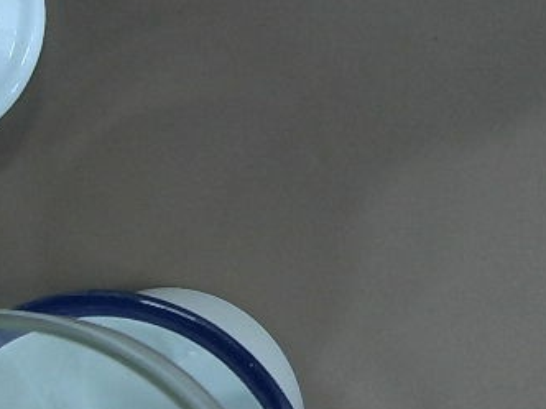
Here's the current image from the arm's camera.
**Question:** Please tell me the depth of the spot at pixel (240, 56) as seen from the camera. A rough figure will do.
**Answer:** 28 cm

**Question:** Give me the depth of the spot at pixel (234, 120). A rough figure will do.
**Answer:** 28 cm

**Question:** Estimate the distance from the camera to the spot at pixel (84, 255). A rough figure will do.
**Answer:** 28 cm

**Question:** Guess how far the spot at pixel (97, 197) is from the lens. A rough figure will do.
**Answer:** 28 cm

